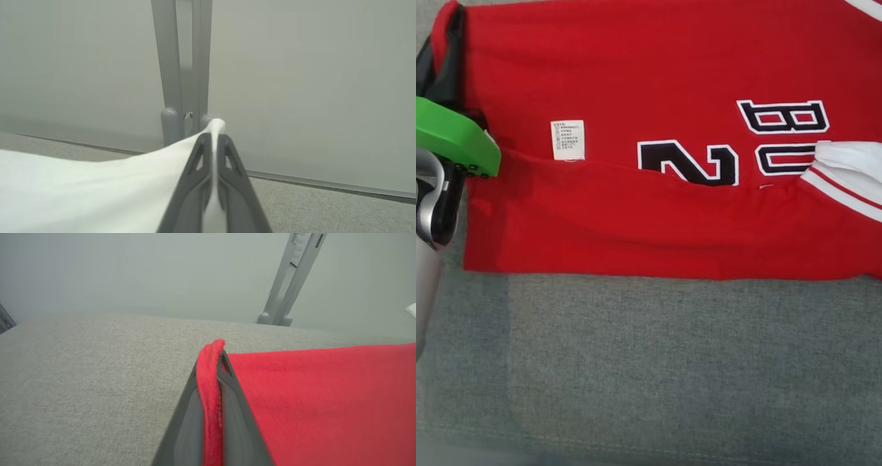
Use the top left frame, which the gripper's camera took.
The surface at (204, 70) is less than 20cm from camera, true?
nope
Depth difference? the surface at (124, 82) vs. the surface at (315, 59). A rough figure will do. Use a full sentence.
The depth of the surface at (124, 82) exceeds that of the surface at (315, 59) by 9cm.
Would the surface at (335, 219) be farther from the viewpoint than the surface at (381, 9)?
nope
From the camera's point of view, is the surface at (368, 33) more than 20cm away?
yep
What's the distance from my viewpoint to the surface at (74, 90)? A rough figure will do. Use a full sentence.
The estimated depth of the surface at (74, 90) from the camera is 51cm.
